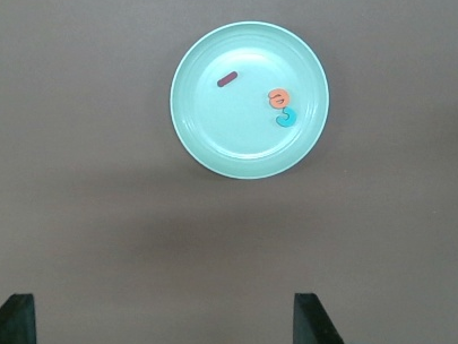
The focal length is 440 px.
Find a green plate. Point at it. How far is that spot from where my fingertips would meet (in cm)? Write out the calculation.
Where the fingertips would meet: pixel (165, 303), depth: about 16.4 cm
Green plate: pixel (229, 127), depth: about 57.1 cm
Ahead = object depth - fingertip depth = 57.1 - 16.4 = 40.7 cm
Right of the fingertips: about 5.6 cm
Down from the fingertips: about -7.5 cm
Distance = sqrt(ahead^2 + right^2 + down^2) = sqrt(40.7^2 + 5.6^2 + (-7.5)^2) = 41.8 cm
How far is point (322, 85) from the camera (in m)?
0.542
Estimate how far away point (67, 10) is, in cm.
56.2
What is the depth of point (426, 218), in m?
0.589
